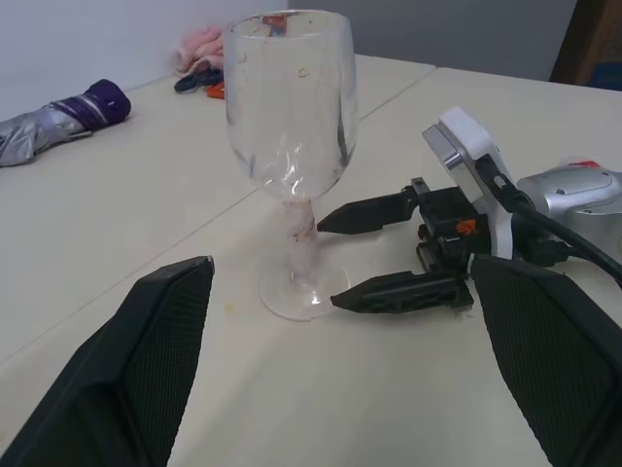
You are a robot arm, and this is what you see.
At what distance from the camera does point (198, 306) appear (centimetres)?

9.0

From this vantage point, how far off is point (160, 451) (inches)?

2.7

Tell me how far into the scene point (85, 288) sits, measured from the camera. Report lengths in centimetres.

28.8

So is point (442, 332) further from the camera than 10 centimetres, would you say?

Yes.

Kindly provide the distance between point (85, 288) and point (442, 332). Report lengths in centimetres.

26.1

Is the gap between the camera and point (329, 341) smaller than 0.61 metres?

Yes.

